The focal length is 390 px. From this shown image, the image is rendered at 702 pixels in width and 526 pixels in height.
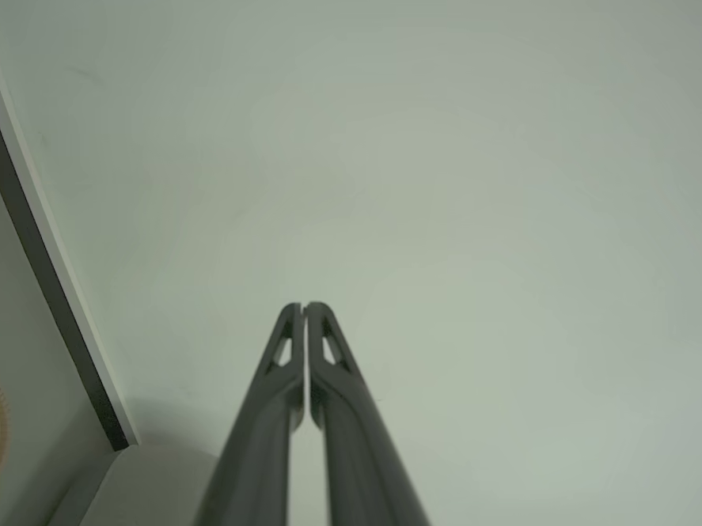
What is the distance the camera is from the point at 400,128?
1.816 feet

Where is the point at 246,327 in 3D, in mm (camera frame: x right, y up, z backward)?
(-189, -116, -678)

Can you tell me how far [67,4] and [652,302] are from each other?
974 mm

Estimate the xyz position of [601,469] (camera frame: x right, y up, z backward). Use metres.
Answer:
(0.543, -0.451, -0.878)

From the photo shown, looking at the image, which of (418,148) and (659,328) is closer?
(418,148)

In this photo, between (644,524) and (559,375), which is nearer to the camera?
(559,375)

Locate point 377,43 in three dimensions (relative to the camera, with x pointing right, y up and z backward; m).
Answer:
(0.031, 0.278, -0.506)

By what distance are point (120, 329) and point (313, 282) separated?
14.82 inches

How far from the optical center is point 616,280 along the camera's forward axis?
67.6 cm

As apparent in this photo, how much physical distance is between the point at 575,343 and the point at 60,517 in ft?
3.07

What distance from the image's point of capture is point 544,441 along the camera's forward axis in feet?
2.75

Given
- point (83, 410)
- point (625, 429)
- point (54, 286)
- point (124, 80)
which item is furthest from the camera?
point (625, 429)

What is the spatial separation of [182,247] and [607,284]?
2.281 ft

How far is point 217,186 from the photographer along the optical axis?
1.850ft

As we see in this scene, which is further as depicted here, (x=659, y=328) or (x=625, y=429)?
(x=625, y=429)

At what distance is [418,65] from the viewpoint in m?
0.52

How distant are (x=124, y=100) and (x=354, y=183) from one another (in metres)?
0.34

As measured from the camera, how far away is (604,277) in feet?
2.21

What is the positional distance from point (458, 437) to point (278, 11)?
825mm

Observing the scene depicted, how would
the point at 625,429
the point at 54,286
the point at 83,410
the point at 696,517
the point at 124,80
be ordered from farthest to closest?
the point at 696,517
the point at 625,429
the point at 83,410
the point at 54,286
the point at 124,80

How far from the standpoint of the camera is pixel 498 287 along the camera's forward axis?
0.68 meters

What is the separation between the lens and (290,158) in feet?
1.83

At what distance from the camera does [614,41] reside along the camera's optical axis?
528mm
